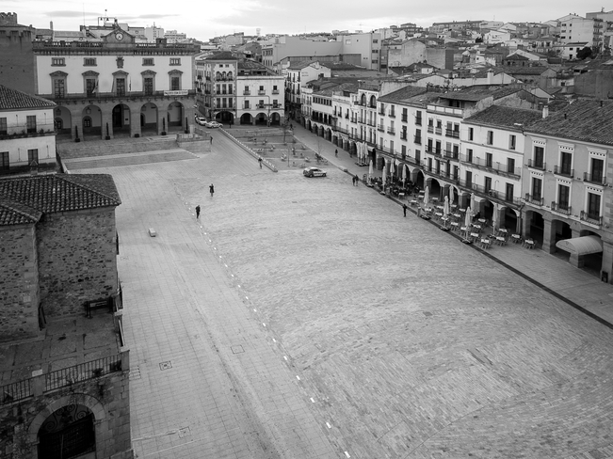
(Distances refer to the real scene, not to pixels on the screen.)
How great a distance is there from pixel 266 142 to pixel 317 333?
166ft

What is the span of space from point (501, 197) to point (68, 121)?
45.7 meters

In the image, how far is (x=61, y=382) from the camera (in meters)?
17.2

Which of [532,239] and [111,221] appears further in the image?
[532,239]

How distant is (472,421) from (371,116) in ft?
163

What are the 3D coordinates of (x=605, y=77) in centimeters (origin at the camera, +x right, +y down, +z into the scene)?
(3027, -1538, 6500)

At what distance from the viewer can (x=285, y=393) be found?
884 inches

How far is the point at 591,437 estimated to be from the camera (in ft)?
67.6

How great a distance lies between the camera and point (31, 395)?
16.6m

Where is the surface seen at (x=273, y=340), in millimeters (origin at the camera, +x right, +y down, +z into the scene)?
(-1370, 4587, 26525)

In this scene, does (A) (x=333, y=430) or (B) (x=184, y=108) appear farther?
(B) (x=184, y=108)

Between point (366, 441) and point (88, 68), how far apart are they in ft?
183

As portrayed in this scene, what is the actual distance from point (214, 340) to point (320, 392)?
5.81m

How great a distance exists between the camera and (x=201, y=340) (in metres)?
26.2

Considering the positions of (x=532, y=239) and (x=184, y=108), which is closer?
(x=532, y=239)

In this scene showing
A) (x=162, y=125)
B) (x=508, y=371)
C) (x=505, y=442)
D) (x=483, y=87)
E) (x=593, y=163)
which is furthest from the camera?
(x=162, y=125)

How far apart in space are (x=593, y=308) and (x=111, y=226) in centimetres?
2314

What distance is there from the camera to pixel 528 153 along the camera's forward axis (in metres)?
41.9

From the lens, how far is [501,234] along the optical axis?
42.4 metres

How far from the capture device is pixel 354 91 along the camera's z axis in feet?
242

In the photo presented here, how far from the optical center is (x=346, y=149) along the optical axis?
76493mm

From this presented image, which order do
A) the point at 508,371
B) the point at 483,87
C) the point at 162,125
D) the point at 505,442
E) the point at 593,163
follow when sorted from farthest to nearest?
the point at 162,125
the point at 483,87
the point at 593,163
the point at 508,371
the point at 505,442

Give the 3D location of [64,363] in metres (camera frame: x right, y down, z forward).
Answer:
(-7.01, 3.88, 18.40)
